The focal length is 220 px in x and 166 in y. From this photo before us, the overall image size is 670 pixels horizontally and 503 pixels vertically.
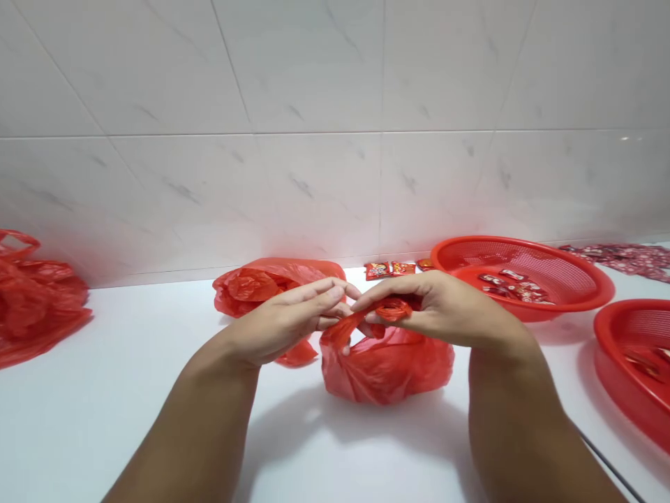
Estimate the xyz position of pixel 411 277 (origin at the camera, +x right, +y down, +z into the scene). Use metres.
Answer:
(0.067, 0.031, 0.186)

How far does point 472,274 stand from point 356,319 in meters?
0.524

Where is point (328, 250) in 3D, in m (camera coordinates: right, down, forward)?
(-0.015, -0.004, 0.639)

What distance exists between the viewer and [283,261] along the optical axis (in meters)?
0.539

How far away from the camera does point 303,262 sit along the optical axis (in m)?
0.539

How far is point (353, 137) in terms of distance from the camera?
447mm

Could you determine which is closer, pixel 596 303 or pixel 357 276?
pixel 596 303

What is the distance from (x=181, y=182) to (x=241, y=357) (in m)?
0.503

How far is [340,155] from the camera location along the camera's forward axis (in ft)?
1.530

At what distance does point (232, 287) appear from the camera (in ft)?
1.458

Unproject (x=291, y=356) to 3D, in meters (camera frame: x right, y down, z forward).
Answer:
(-0.071, 0.238, 0.389)

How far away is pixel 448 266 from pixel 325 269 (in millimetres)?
379

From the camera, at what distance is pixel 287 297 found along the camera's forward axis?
0.217m

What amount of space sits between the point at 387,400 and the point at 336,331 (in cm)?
16.0

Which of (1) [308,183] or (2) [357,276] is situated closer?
(1) [308,183]

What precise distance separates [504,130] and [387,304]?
573 millimetres

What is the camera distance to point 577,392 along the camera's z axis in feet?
1.062

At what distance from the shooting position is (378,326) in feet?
0.683

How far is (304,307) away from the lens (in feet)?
0.634

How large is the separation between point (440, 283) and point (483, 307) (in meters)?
0.041
